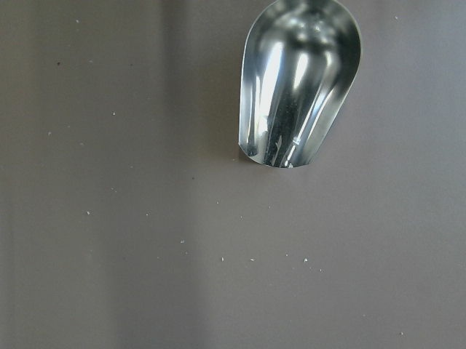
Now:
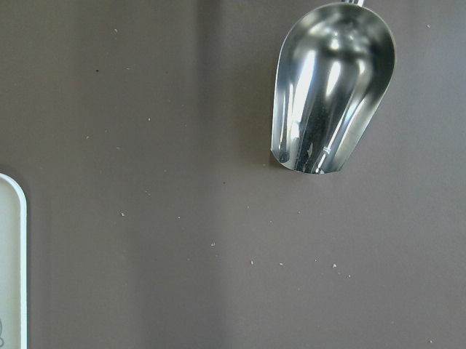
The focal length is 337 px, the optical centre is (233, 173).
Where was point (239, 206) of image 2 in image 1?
[209, 202]
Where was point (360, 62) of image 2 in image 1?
[328, 53]
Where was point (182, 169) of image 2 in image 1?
[149, 164]
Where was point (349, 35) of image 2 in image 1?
[316, 27]
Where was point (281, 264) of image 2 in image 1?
[252, 259]
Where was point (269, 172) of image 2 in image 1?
[238, 167]
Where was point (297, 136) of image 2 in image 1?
[265, 130]
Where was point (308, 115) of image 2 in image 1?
[276, 108]
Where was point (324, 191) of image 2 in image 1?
[294, 185]
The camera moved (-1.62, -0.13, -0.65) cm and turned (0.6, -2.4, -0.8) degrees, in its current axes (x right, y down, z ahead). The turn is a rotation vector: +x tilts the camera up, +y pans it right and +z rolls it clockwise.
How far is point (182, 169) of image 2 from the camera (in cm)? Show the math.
Same point in image 1: (149, 164)
Lens distortion: small
Without the rotation = (149, 164) rotated by (-0.6, 2.4, 0.8) degrees = (164, 167)
Disparity in x = 164 − 182 = -18 px
Pixels from centre = 164 − 233 = -69 px
Depth = (focal length × move right − pixels from centre × move ahead) ÷ disparity = (337 × (-1.62) − (-69) × (-0.65)) ÷ (-18) = (-545.94 − 44.85) ÷ (-18) = -590.79 ÷ (-18) = 32.8 cm
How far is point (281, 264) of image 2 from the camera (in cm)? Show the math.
Same point in image 1: (252, 259)
Lens distortion: small
Without the rotation = (252, 259) rotated by (-0.6, 2.4, 0.8) degrees = (265, 263)
Disparity in x = 265 − 281 = -16 px
Pixels from centre = 265 − 233 = 32 px
Depth = (focal length × move right − pixels from centre × move ahead) ÷ disparity = (337 × (-1.62) − 32 × (-0.65)) ÷ (-16) = (-545.94 − (-20.8)) ÷ (-16) = -525.14 ÷ (-16) = 32.8 cm
